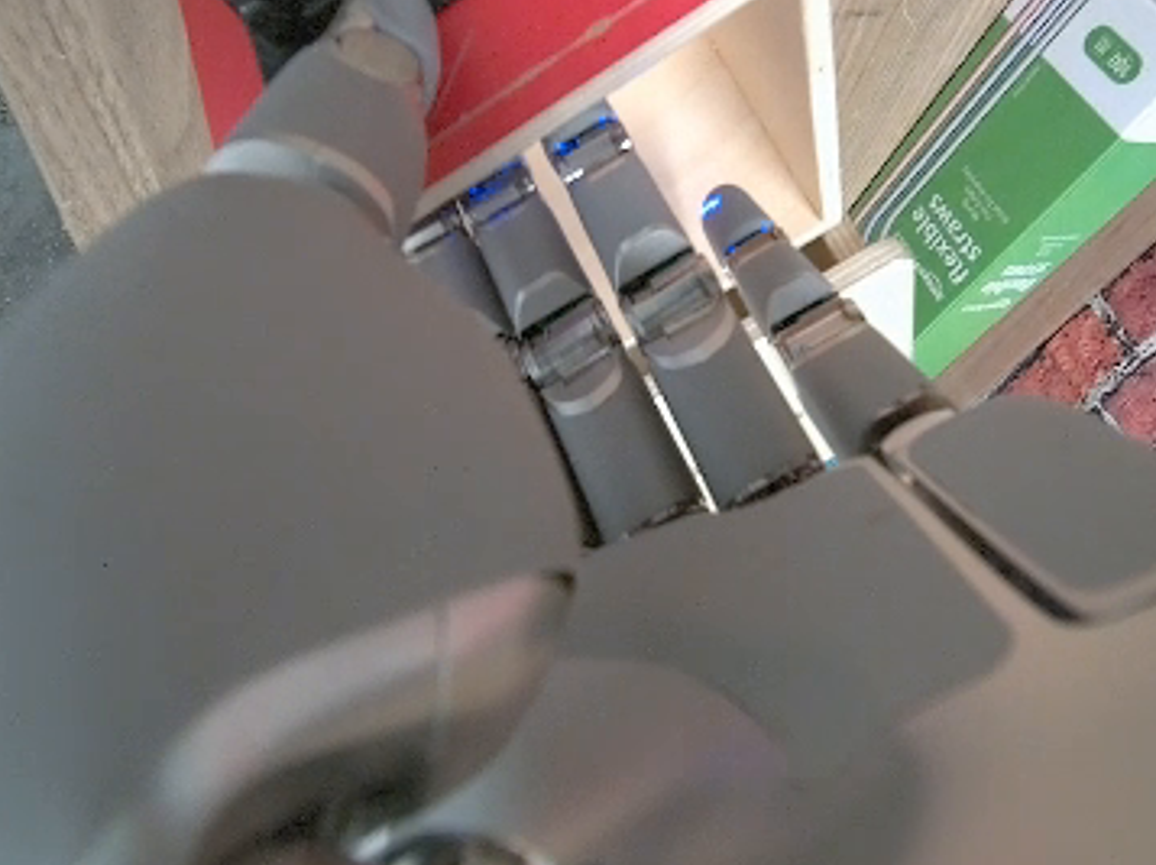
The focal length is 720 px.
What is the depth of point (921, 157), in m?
0.355
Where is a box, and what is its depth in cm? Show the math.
Location: (1102, 76)
Opposite edges: (963, 70), (1102, 224)
Size in the image = sqrt((1102 - 963)^2 + (224 - 70)^2) = 207 px
True size: about 8.9 cm
Depth = focal length * true size / size in the image = 720 * 8.9 / 207 = 31.0 cm
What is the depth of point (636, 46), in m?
0.126
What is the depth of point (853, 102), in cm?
32.4
